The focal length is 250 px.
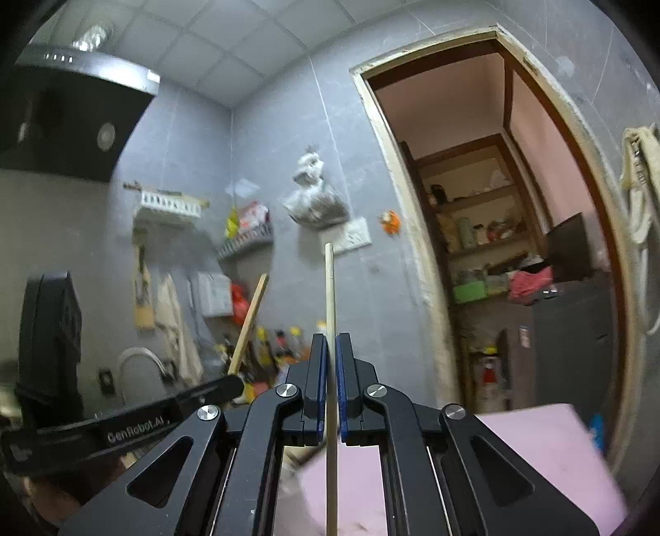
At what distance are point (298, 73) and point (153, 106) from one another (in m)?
0.74

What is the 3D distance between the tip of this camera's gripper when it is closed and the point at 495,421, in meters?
0.44

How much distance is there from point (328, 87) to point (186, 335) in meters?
1.14

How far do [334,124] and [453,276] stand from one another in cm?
144.1

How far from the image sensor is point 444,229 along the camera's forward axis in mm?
1838

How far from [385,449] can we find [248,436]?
0.04 m

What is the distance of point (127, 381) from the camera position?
0.56 metres

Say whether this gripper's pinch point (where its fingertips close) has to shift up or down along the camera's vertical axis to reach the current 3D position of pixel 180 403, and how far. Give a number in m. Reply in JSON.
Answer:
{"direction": "down", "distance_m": 0.030}

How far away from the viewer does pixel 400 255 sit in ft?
2.38

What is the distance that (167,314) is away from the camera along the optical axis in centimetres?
71.7

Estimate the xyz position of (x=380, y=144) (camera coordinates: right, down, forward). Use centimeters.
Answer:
(18.1, -44.4, 76.6)

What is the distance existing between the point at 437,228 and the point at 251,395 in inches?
68.27

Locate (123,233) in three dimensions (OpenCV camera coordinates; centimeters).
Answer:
(-70.1, -14.3, 65.8)

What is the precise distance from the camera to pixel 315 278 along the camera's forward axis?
0.87 m

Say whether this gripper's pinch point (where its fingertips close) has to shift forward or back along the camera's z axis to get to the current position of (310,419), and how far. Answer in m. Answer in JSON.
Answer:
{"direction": "back", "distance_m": 0.060}

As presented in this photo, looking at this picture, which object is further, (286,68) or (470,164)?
(470,164)

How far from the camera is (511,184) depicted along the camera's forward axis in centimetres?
148.0

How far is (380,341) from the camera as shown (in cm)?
74.0

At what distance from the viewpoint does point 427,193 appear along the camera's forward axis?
74.76 inches

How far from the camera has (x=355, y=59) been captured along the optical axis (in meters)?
0.83

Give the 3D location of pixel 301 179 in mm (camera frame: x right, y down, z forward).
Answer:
(-88, -323, 813)

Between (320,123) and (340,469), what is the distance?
3.597 feet

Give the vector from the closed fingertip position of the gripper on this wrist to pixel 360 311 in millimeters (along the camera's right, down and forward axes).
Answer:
(102, 77, 649)

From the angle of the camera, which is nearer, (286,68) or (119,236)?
(119,236)

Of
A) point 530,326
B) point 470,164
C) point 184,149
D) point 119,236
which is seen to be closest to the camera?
point 119,236

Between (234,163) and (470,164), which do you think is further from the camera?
(470,164)

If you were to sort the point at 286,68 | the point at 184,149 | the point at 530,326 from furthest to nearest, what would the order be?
the point at 286,68, the point at 184,149, the point at 530,326
